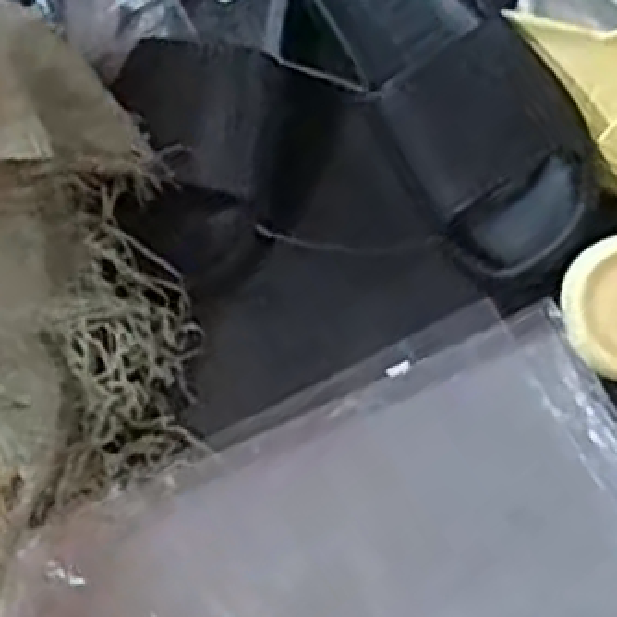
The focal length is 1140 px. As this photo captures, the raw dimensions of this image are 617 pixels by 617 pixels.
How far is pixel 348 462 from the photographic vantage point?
1.914 ft

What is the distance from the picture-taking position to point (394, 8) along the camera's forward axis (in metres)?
0.712

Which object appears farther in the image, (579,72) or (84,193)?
(579,72)

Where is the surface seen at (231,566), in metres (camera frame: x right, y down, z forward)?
(-0.037, 0.126, 0.561)

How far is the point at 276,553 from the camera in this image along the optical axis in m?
0.564

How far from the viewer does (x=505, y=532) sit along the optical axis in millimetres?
570

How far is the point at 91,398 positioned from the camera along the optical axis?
23.02 inches

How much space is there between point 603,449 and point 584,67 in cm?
24.6

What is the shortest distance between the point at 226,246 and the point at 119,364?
0.338 feet

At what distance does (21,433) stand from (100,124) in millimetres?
180

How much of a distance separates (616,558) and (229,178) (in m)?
0.296

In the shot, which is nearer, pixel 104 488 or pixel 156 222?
pixel 104 488

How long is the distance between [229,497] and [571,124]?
0.932 ft

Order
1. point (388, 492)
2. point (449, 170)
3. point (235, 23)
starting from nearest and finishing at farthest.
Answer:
point (388, 492) → point (449, 170) → point (235, 23)

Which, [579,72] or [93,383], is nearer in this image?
[93,383]

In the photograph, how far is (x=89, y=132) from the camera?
0.618 meters

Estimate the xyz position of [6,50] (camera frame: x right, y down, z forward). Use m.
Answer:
(-0.140, -0.120, 0.541)

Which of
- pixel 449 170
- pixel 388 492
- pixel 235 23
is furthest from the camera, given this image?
pixel 235 23

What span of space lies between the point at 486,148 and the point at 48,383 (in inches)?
10.80

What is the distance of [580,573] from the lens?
56.4cm

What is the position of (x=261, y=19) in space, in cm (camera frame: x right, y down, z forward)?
(-3.0, -18.5, 73.7)

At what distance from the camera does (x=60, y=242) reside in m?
0.611

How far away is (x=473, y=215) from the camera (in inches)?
25.69
